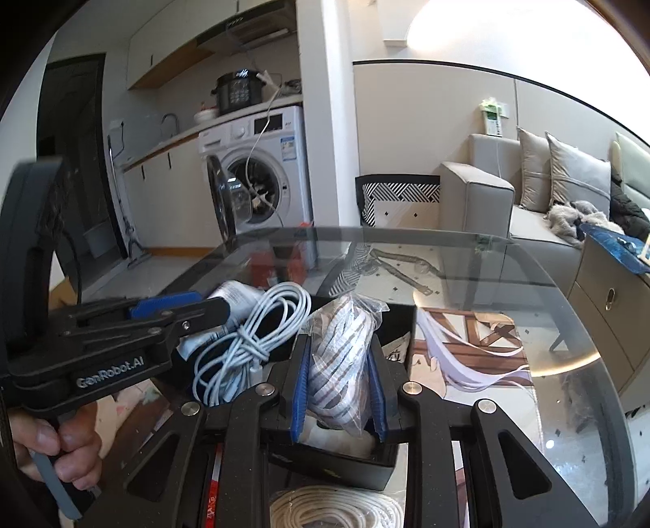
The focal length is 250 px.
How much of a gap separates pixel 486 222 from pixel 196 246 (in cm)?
178.6

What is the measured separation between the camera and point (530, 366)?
19.0 cm

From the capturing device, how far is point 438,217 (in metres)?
1.490

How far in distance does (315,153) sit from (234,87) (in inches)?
25.56

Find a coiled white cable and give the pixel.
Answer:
(250, 341)

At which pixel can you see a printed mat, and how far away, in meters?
[475,345], 0.227 meters

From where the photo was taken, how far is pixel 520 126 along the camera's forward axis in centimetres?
100.1

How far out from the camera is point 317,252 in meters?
0.490

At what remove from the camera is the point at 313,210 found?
117.0cm

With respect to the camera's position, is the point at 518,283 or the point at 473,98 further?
the point at 473,98

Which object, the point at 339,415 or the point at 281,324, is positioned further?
the point at 281,324

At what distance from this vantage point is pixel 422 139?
1283mm

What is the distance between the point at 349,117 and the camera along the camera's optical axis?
1.169 meters

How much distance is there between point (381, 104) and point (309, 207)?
83.2cm

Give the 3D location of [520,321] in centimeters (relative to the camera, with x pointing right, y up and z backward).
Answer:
(23.5, -5.1, -25.4)

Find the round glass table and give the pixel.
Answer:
(507, 260)

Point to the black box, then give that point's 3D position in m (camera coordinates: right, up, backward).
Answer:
(401,320), at (0.048, -0.029, -0.181)

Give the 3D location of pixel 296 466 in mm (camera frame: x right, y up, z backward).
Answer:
(-25, -116, -123)

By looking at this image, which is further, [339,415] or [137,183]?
[137,183]

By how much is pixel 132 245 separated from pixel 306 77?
1993 mm

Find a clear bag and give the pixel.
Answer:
(338, 366)

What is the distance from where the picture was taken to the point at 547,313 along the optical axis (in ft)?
0.827
